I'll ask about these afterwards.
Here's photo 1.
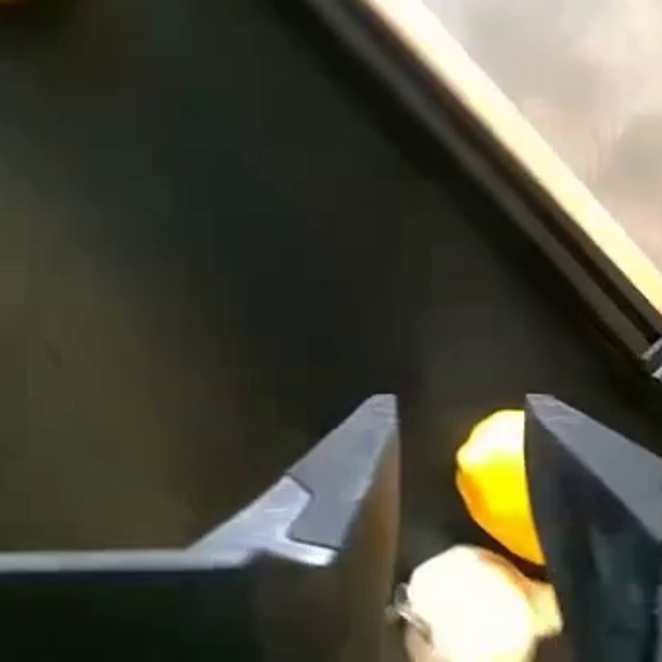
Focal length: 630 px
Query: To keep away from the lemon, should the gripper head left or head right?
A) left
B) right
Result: A
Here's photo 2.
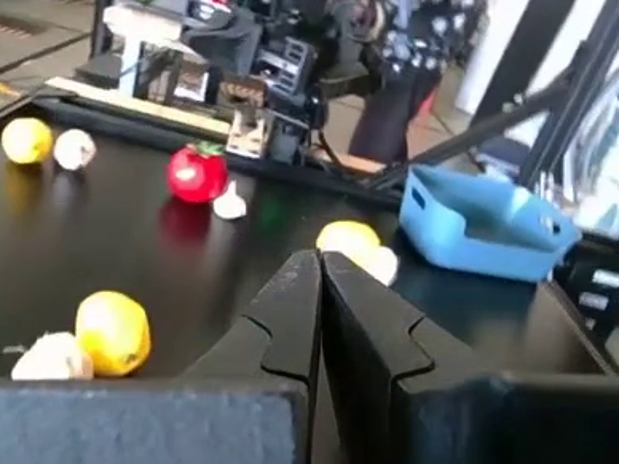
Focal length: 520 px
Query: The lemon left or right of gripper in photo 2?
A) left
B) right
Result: A
